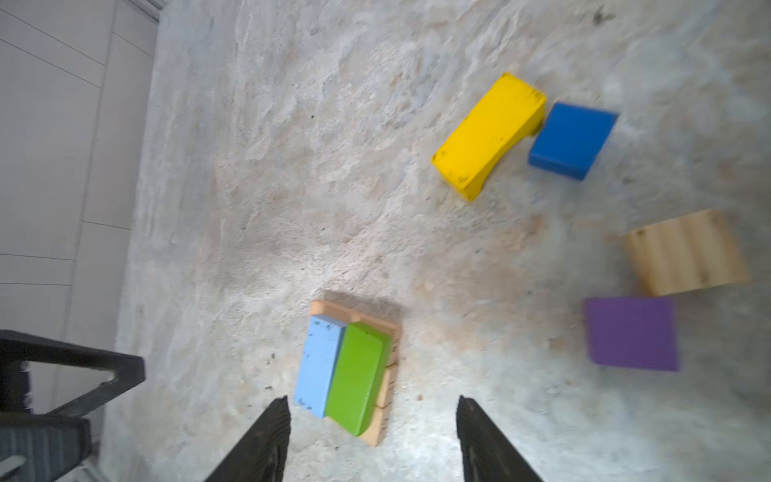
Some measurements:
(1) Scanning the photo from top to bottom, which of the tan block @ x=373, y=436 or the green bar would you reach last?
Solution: the tan block
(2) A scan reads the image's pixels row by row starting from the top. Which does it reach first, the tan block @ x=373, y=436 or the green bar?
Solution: the green bar
